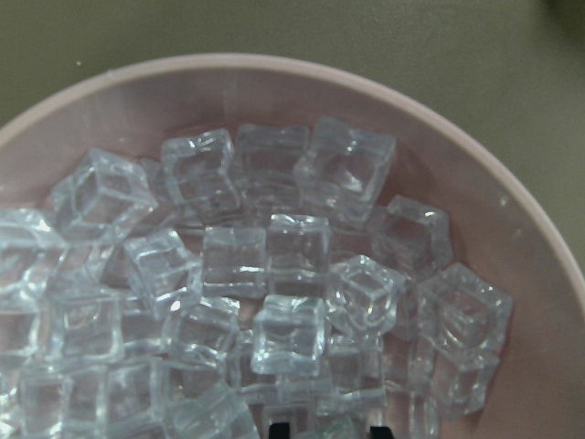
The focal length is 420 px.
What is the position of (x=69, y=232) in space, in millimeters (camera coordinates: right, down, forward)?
(-72, 5, 135)

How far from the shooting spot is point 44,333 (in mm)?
139

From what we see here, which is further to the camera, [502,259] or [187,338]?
[187,338]

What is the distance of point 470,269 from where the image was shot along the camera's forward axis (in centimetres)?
14.5

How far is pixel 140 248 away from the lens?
0.152 metres

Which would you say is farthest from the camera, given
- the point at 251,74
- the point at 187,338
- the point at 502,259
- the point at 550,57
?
the point at 550,57

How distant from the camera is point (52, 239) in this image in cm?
13.1

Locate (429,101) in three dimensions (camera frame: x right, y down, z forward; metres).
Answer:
(0.064, -0.055, 0.199)

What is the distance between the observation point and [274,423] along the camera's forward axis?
160 millimetres

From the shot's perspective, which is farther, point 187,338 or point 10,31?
point 10,31

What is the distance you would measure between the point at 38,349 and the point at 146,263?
4.3cm

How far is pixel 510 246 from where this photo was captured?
0.120m

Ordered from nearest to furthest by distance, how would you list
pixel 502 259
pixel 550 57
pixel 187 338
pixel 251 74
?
pixel 251 74, pixel 502 259, pixel 187 338, pixel 550 57

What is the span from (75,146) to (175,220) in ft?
0.139

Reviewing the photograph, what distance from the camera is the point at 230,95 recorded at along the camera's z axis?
117 millimetres

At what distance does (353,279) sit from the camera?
0.154 m

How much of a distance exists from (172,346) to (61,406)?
0.039 m

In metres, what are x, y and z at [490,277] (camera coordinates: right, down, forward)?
(0.065, 0.020, 0.139)

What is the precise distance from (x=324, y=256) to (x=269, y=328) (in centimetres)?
3.2

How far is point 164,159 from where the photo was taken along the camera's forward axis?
0.462 ft

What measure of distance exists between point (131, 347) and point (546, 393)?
0.451ft

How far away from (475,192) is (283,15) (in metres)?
0.133

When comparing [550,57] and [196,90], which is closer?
[196,90]
